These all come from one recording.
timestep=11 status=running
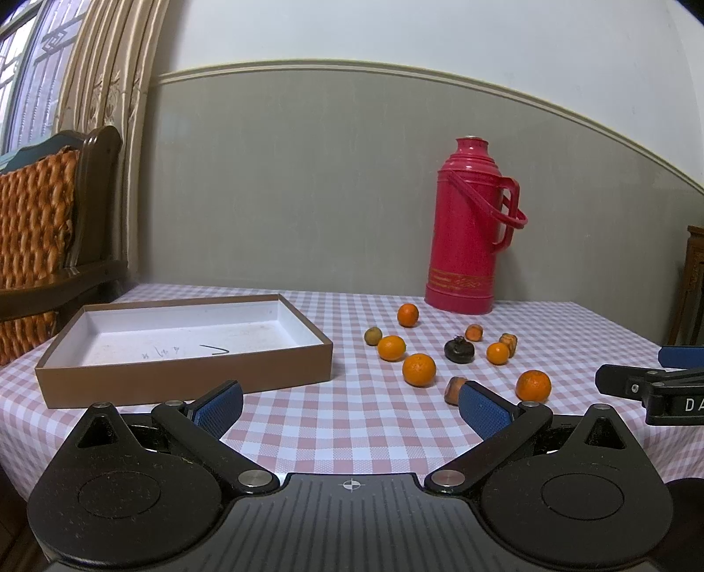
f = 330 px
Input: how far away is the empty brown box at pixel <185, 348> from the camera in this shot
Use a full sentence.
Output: The empty brown box at pixel <185, 348> sits 38.7 centimetres from the camera.
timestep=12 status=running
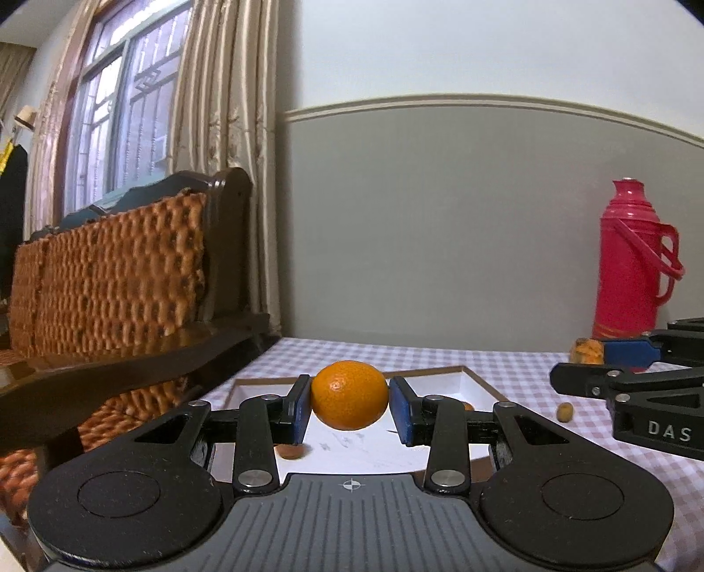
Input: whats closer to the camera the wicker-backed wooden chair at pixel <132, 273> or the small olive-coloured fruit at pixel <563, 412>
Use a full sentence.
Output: Measured from the camera, the closer of the wicker-backed wooden chair at pixel <132, 273> and the small olive-coloured fruit at pixel <563, 412> is the small olive-coloured fruit.
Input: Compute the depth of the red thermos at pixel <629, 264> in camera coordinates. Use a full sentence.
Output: The camera sees the red thermos at pixel <629, 264> at a depth of 42.8 centimetres.
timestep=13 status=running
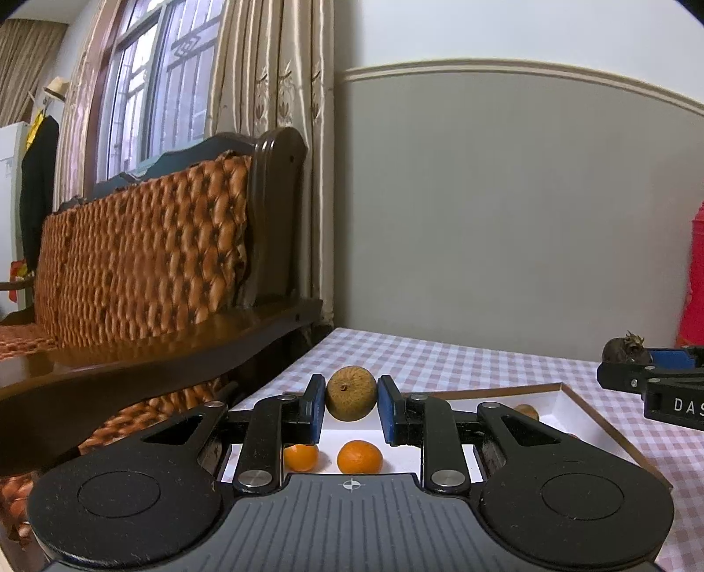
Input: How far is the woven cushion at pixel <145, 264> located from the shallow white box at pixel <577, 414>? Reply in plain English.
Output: Straight-line distance, the woven cushion at pixel <145, 264> to the shallow white box at pixel <577, 414>: 80.1 centimetres.
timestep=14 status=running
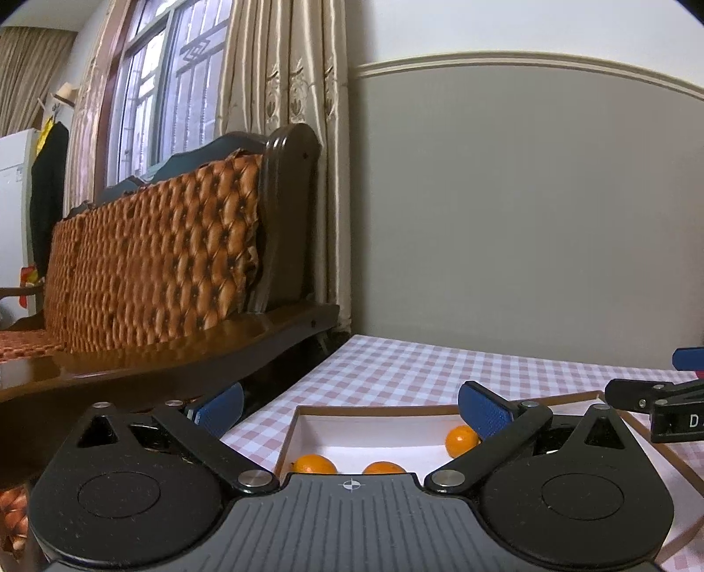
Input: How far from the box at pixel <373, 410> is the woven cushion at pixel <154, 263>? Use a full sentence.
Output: The Euclidean distance from the woven cushion at pixel <154, 263> to the box at pixel <373, 410> measures 57.1 centimetres.
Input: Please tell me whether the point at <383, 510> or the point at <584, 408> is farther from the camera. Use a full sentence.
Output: As for the point at <383, 510> and the point at <584, 408>, the farther away is the point at <584, 408>.
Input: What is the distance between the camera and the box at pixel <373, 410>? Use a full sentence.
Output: The box at pixel <373, 410> lies at roughly 28.0 centimetres from the camera.
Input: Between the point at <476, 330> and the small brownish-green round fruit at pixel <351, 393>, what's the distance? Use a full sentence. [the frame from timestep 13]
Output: Going straight from the point at <476, 330> to the small brownish-green round fruit at pixel <351, 393> covers 52.3 centimetres.
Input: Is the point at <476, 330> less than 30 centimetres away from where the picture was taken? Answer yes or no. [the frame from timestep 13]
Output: No.
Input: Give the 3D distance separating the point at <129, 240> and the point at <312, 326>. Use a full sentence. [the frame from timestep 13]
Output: The vector from the point at <129, 240> to the point at <312, 326> has a length of 51.5 centimetres.
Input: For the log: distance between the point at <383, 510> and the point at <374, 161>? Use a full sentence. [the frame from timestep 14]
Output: The direct distance between the point at <383, 510> and the point at <374, 161> works out to 61.7 centimetres.
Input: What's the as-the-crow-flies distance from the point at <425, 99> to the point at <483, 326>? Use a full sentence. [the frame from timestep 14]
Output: The direct distance between the point at <425, 99> and the point at <483, 326> works out to 43.3 centimetres.
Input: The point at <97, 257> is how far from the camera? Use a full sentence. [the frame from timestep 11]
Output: The estimated depth of the point at <97, 257> from the camera is 58.3 centimetres.
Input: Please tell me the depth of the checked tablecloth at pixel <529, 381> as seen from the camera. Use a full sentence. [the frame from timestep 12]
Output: The checked tablecloth at pixel <529, 381> sits 47.8 centimetres from the camera.
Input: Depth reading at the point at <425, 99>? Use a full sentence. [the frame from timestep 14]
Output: The camera sees the point at <425, 99> at a depth of 51.6 centimetres.
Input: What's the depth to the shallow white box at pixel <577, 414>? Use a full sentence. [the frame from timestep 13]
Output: In camera coordinates, the shallow white box at pixel <577, 414> has a depth of 28.5 centimetres.
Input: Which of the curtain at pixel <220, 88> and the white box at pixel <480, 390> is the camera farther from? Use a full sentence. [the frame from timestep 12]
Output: Of the curtain at pixel <220, 88> and the white box at pixel <480, 390>, the one farther from the camera is the curtain.
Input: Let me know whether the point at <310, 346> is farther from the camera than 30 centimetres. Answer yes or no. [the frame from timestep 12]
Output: Yes.
